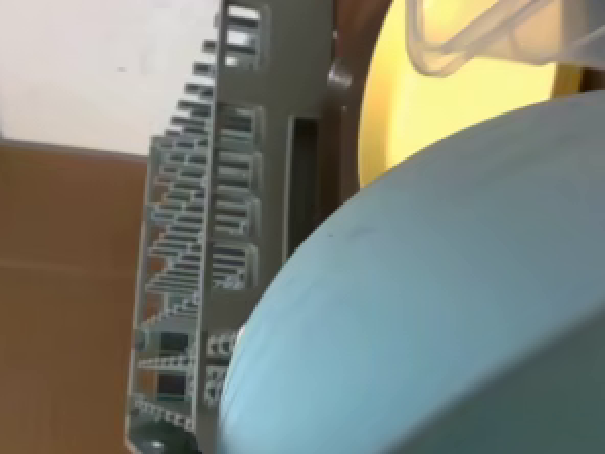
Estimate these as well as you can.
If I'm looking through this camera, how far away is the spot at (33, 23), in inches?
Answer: About 29.8 inches.
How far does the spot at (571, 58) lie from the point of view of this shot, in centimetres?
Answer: Maybe 20.3 centimetres.
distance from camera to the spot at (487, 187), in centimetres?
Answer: The spot at (487, 187) sits about 8.2 centimetres away.
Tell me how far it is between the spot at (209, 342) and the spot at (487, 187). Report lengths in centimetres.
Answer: They're about 44.6 centimetres apart.
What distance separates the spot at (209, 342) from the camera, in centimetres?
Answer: Looks like 50.8 centimetres.
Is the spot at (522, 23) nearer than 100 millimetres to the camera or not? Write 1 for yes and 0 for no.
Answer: 0
